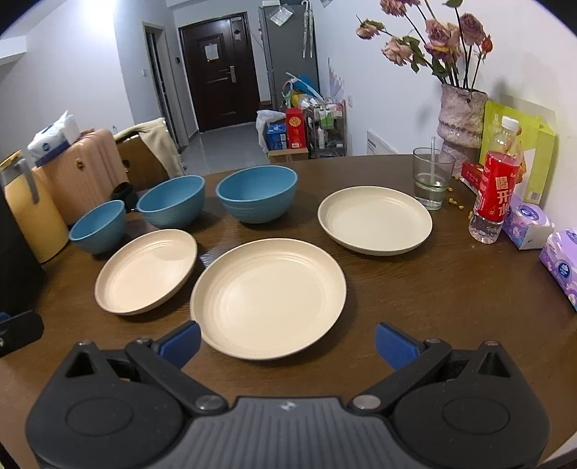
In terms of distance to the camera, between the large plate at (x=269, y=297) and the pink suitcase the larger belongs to the pink suitcase.
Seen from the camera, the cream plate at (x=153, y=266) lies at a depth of 43 cm.
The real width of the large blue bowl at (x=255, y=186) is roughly 13 cm.
